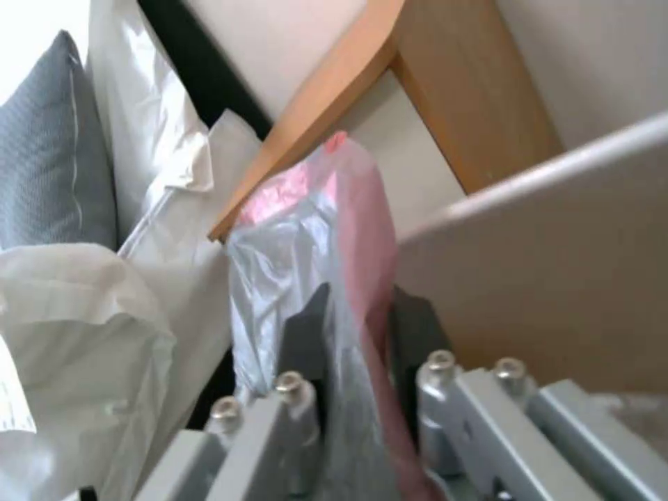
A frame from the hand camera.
Q1. hey which is further back, the spot at x=293, y=51 or the spot at x=523, y=143
Tell me briefly.
A1. The spot at x=293, y=51 is the farther one.

Q2. Is the camera closer to the spot at x=160, y=62 than to the spot at x=61, y=467?
A2. no

Q3. Report the point-to-point distance between the spot at x=46, y=271 and the spot at x=293, y=51. Use inches. Tell me briefly.
A3. I get 19.7 in.

Q4. Camera-to-spot at x=609, y=97 range (inches)? Tell me briefly.
A4. The camera is 20.0 in from the spot at x=609, y=97.

Q5. Compute the depth of the spot at x=46, y=271 in camera coordinates. Use inches. Tell me briefly.
A5. Close to 14.8 in.

